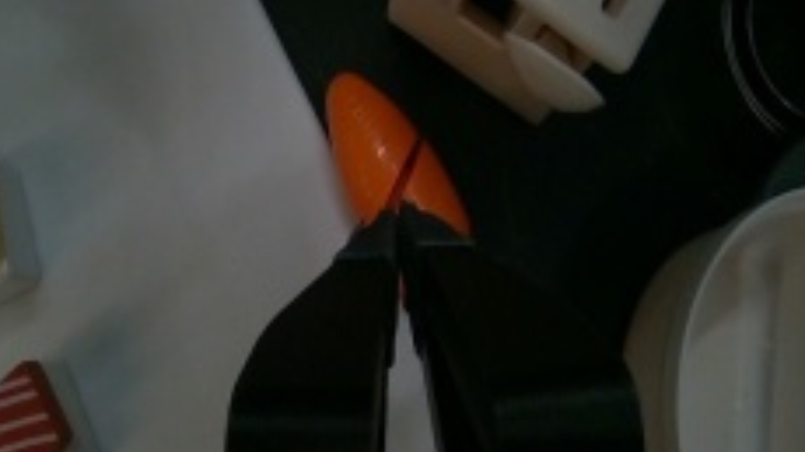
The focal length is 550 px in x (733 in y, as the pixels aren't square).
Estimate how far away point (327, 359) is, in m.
0.080
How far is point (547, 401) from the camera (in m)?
0.071
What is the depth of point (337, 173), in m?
0.224
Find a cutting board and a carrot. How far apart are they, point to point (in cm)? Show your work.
Cutting board: at (120, 19), depth: about 23.7 cm
Carrot: at (390, 159), depth: about 20.1 cm
Gap across the image: about 12.4 cm
Depth gap = 23.7 - 20.1 = 3.6 cm
Total distance = sqrt(gap across the image^2 + depth gap^2) = sqrt(12.4^2 + 3.6^2) = 12.9 cm
